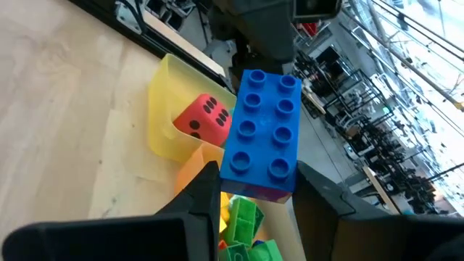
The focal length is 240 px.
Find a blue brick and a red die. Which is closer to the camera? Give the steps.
Blue brick: pixel (258, 167), depth ≈ 10.0 cm
Red die: pixel (204, 120), depth ≈ 35.6 cm
Compare the depths: 10.0 < 35.6
Closer to the camera: blue brick
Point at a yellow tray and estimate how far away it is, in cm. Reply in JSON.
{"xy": [179, 83], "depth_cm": 45.8}
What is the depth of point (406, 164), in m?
4.12
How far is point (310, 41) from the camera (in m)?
4.93
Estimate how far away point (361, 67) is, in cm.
494.6
